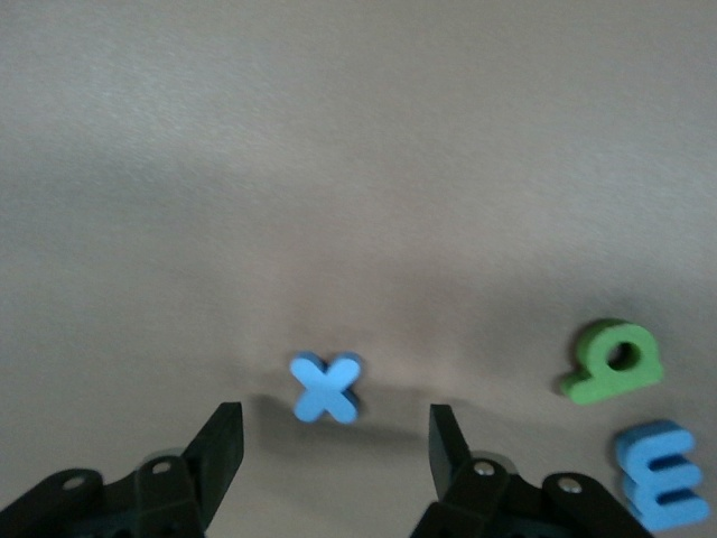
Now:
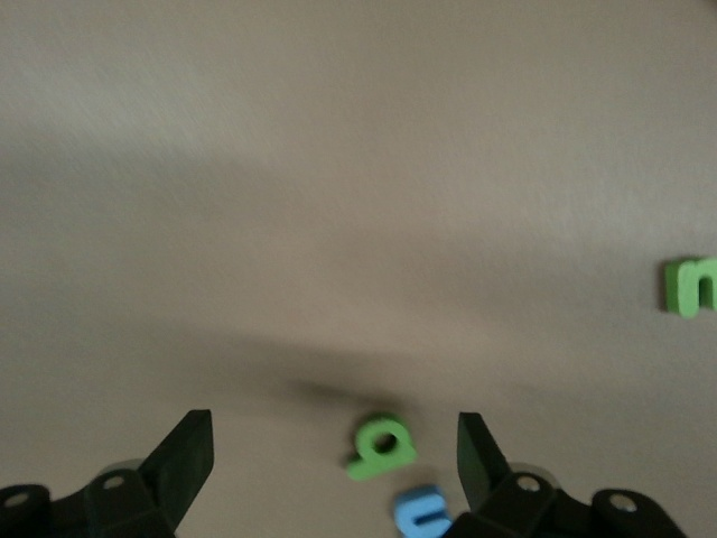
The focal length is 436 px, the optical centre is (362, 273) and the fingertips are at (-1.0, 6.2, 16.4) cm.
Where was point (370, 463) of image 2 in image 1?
[602, 382]
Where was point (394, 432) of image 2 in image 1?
[637, 340]
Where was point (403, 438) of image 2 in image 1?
[648, 350]
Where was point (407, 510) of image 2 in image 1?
[641, 449]
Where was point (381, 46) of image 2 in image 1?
out of view
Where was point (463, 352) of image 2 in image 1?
out of view
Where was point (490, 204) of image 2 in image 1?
out of view
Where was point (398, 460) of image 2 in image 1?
[638, 378]
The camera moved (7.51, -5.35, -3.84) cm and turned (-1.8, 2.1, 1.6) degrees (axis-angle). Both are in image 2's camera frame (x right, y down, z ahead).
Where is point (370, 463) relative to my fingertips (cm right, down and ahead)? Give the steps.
In image 1: (602, 382)
Lens distortion: small
Corrected for the turn = (602, 382) rotated by (1.8, -2.1, -1.6) degrees = (583, 359)
Shift in x = 583 - 370 = 213 px
Pixels from centre = 583 - 362 = 221 px
Depth = (focal length · move right - pixels from centre · move ahead) / shift = (436 · 7.51 - 221 · (-3.84)) / 213 = (3274.36 - (-848.64)) / 213 = 4123 / 213 = 19.4 cm
Right of the camera = (x - centre x) · depth / focal length = (370 - 362) · 19.4 / 436 = 0.4 cm
Down from the camera = (y - centre y) · depth / focal length = (463 - 273) · 19.4 / 436 = 8.5 cm
From the fingertips = (right, down, depth) - fingertips = (0.4, 8.5, 19.4) - (-1.0, 6.2, 16.4) = (1.4, 2.3, 3.0) cm
Between the fingers? no
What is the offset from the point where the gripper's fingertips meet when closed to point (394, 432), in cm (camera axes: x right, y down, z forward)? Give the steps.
In image 1: (637, 340)
Lens distortion: small
Corrected for the turn = (637, 340) rotated by (1.8, -2.1, -1.6) degrees = (616, 317)
Shift in x = 616 - 394 = 222 px
Pixels from centre = 616 - 362 = 254 px
Depth = (focal length · move right - pixels from centre · move ahead) / shift = (436 · 7.51 - 254 · (-3.84)) / 222 = (3274.36 - (-975.36)) / 222 = 4249.72 / 222 = 19.1 cm
Right of the camera = (x - centre x) · depth / focal length = (394 - 362) · 19.1 / 436 = 1.4 cm
Down from the camera = (y - centre y) · depth / focal length = (432 - 273) · 19.1 / 436 = 7.0 cm
From the fingertips = (right, down, depth) - fingertips = (1.4, 7.0, 19.1) - (-1.0, 6.2, 16.4) = (2.4, 0.8, 2.7) cm
Between the fingers? no
